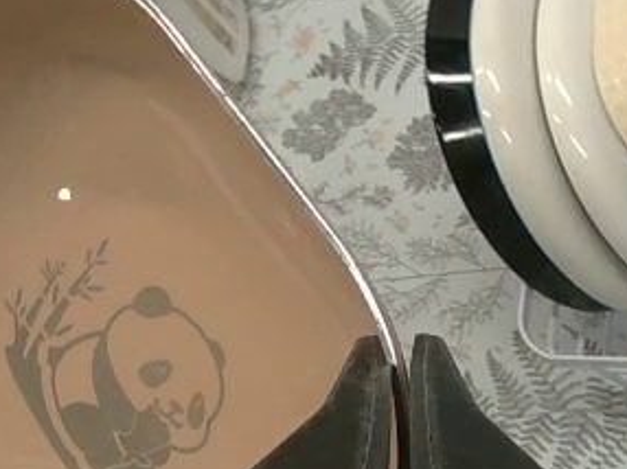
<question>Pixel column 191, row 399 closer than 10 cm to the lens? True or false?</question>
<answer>false</answer>
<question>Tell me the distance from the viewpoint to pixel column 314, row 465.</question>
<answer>~9.0 cm</answer>
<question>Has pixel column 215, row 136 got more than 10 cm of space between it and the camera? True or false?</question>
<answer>true</answer>
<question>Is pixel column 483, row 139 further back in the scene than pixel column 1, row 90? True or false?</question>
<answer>true</answer>
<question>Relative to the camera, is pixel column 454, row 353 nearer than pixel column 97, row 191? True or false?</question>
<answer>false</answer>
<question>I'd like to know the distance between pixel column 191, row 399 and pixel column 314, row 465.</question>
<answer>~10.4 cm</answer>
